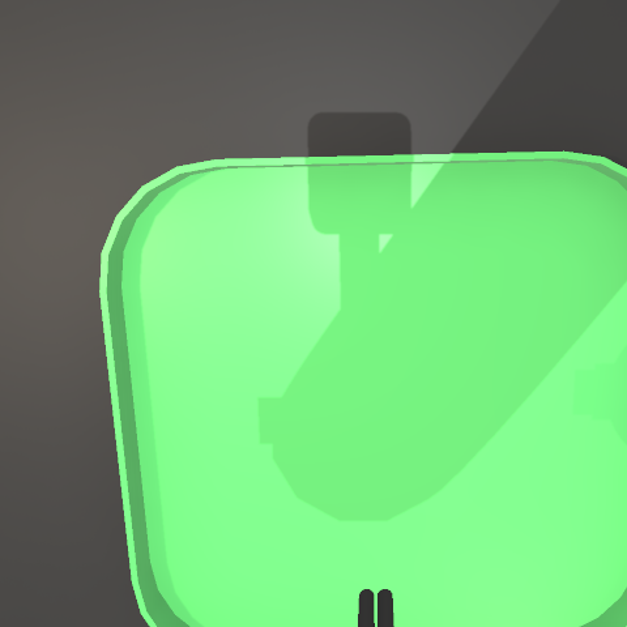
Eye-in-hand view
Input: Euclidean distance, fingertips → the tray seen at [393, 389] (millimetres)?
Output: approx 165 millimetres
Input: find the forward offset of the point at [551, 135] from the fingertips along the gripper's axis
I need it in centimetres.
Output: 16.8 centimetres or so.
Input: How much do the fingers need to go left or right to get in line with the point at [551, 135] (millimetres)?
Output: Estimate: 82 millimetres to the right.
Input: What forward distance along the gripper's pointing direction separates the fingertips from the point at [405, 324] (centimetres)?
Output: Looks like 16.5 centimetres.
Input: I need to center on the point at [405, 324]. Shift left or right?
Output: That's right.
